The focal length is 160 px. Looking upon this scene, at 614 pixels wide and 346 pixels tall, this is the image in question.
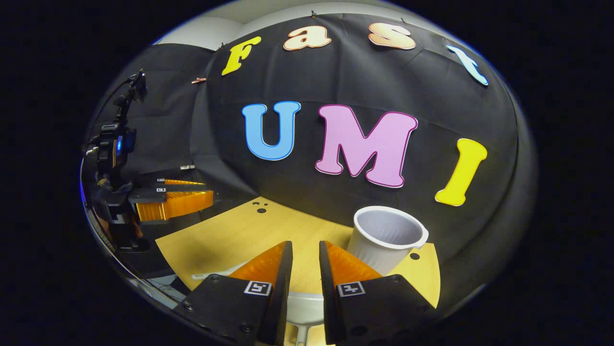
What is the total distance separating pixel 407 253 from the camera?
10.44 inches

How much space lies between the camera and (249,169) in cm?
84.9

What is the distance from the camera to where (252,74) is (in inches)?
24.23

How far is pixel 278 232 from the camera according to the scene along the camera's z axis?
601mm

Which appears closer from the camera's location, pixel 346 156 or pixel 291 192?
pixel 346 156

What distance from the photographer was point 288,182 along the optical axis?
753 millimetres

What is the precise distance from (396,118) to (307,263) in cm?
63.3

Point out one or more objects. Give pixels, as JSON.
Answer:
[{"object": "stalk", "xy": [136, 86]}]

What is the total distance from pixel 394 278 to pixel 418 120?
552 mm

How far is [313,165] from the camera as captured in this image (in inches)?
25.72

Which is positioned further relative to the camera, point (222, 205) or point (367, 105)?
point (222, 205)

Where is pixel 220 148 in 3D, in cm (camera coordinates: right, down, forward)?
(-59.4, -21.6, 90.8)

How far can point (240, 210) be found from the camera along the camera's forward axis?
0.749 metres

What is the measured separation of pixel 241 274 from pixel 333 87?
64.0 cm

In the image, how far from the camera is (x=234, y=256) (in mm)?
412

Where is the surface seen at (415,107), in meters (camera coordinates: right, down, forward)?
(0.372, -0.270, 0.384)

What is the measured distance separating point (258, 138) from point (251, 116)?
5.64 inches

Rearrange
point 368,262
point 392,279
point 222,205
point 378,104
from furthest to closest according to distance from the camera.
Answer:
point 222,205 > point 378,104 > point 368,262 > point 392,279
